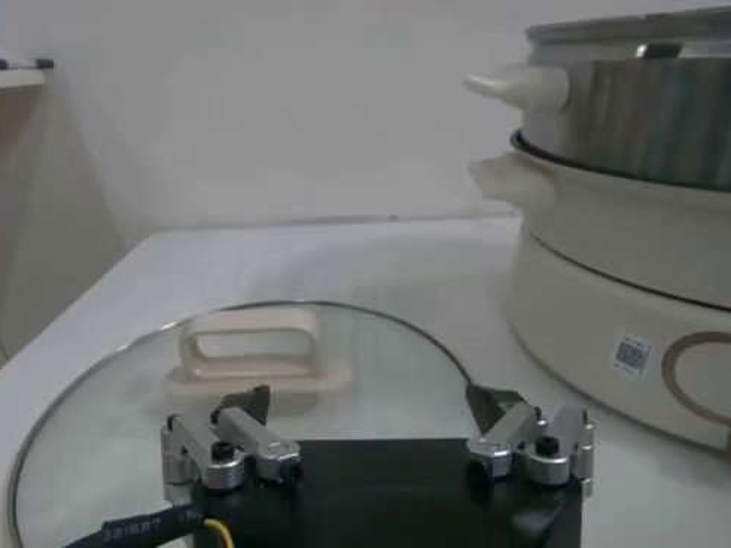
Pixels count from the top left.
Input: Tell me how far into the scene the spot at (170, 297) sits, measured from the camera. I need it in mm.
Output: 473 millimetres
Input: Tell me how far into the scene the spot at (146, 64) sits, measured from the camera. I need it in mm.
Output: 573 millimetres
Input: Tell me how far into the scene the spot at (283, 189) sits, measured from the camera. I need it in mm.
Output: 640 millimetres
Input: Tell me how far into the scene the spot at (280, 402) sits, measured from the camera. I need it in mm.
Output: 323 millimetres
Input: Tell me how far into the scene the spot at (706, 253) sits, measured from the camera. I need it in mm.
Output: 237 millimetres
